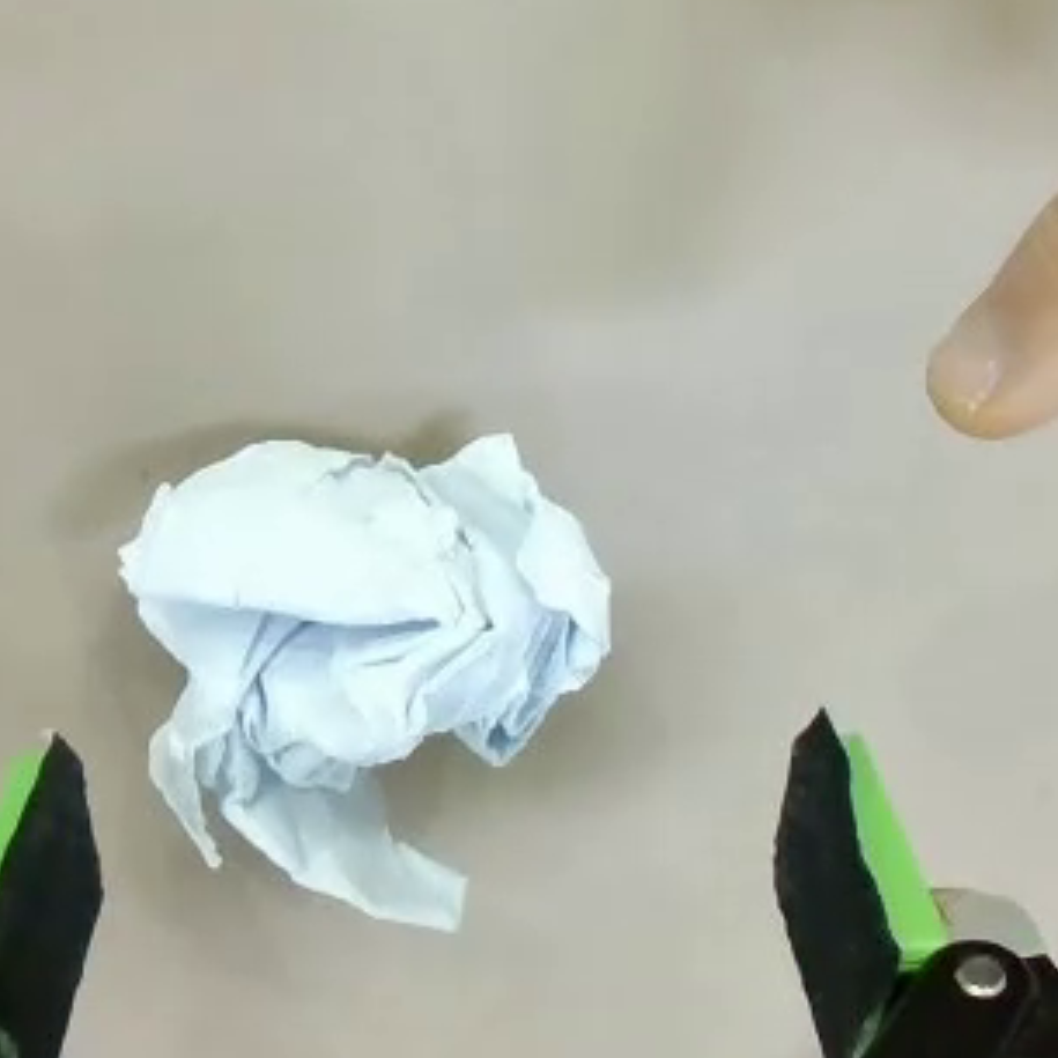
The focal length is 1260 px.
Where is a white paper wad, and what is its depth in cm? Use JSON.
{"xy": [365, 633], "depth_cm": 13.7}
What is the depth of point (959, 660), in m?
0.194
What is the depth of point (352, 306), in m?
0.171
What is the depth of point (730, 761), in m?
0.190
